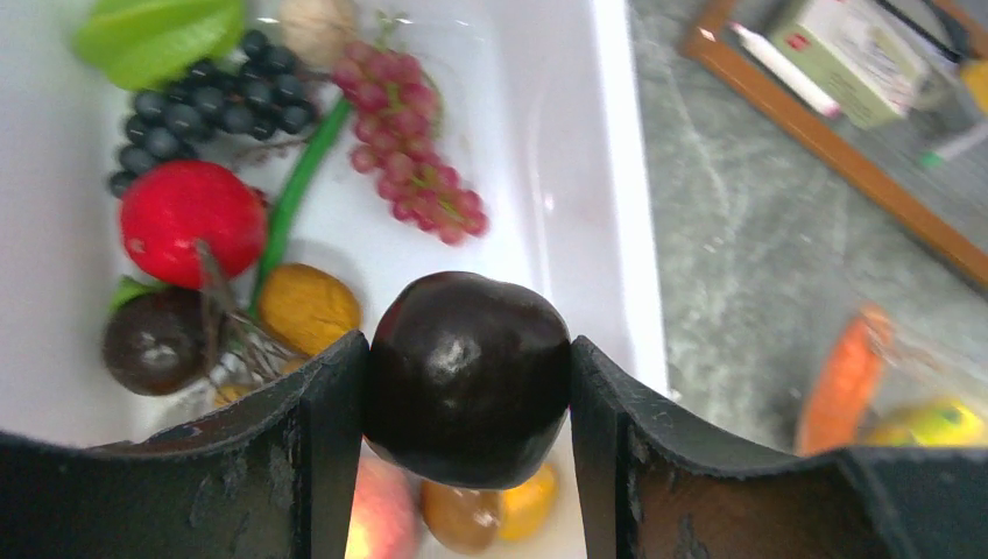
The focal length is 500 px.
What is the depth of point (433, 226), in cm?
34.5
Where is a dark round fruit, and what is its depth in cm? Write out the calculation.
Pixel: (467, 366)
Edges: (442, 482), (494, 281)
Size in the image = √((494 − 442)² + (482 − 281)²) = 208 px
Physical size ≈ 5.4 cm
Distance from the camera = focal length × physical size ÷ size in the image = 500 × 5.4 ÷ 208 = 13.0 cm
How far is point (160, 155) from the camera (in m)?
0.29
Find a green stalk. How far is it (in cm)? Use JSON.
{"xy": [331, 127], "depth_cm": 33.3}
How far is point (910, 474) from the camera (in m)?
0.03
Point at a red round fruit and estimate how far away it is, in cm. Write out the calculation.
Pixel: (186, 203)
Edges: (192, 161), (192, 288)
Size in the image = 288 − 161 = 127 px
Physical size ≈ 7.1 cm
Distance from the camera = focal length × physical size ÷ size in the image = 500 × 7.1 ÷ 127 = 28.0 cm
